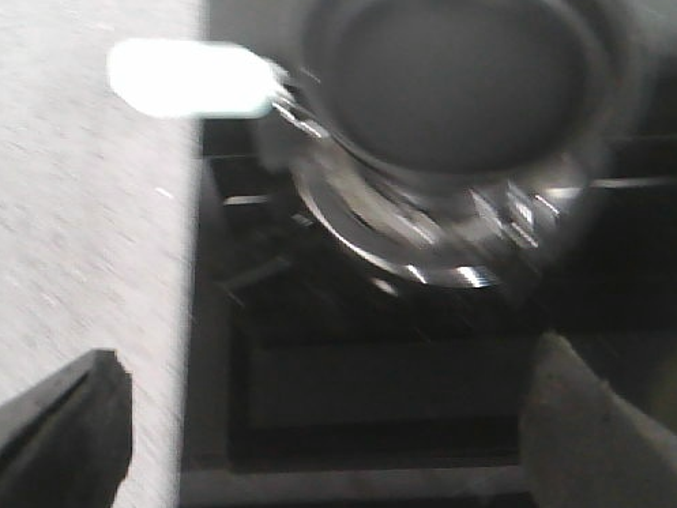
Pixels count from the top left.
What depth does the camera see the frying pan near (459, 66) at? I need it in millimeters. Format: JSON -> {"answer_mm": 332}
How far off is the spot at (646, 247) from the frying pan near (459, 66)? I need it in millimeters. Format: JSON -> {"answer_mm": 147}
Identify whichever of the spot at (646, 247) and the spot at (587, 461) lies farther from the camera. Format: JSON -> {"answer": "spot at (646, 247)"}
